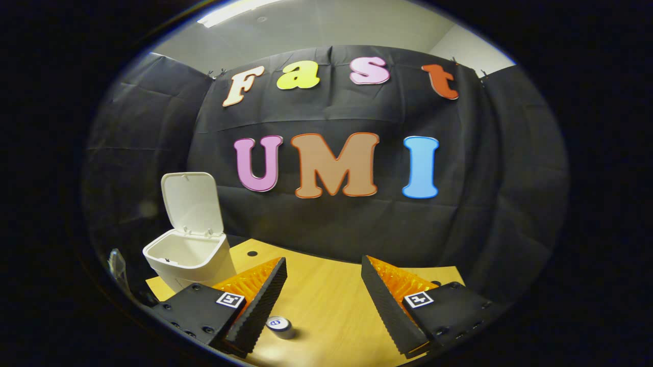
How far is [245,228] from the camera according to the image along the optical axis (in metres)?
0.881

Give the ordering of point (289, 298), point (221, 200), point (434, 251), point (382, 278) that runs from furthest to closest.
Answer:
point (221, 200) → point (434, 251) → point (289, 298) → point (382, 278)

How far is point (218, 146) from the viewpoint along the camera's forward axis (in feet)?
2.694

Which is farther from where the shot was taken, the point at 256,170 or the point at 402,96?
the point at 256,170

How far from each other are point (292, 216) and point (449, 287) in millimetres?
760

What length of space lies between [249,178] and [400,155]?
72.9 cm

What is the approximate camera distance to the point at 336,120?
648 millimetres

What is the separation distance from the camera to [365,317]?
380 mm

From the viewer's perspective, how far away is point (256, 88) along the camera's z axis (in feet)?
2.321

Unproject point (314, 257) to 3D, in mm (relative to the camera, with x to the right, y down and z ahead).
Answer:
(-46, 320, 786)

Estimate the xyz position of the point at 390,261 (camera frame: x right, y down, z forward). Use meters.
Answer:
(0.320, 0.338, 0.715)

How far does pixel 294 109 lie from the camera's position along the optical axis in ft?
2.235

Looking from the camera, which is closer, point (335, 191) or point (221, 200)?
point (335, 191)

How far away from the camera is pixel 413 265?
68.5cm

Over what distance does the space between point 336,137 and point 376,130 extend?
0.574 feet

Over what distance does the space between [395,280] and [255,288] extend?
9.6 centimetres

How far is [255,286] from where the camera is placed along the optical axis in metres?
0.092

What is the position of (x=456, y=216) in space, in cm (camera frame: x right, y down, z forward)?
(60.2, 8.7, 58.4)

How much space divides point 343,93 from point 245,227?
0.946 meters

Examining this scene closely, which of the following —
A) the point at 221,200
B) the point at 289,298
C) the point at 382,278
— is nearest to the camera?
the point at 382,278

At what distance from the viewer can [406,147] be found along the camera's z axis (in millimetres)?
601

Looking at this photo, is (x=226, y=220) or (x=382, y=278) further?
(x=226, y=220)

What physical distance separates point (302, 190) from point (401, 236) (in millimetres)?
506
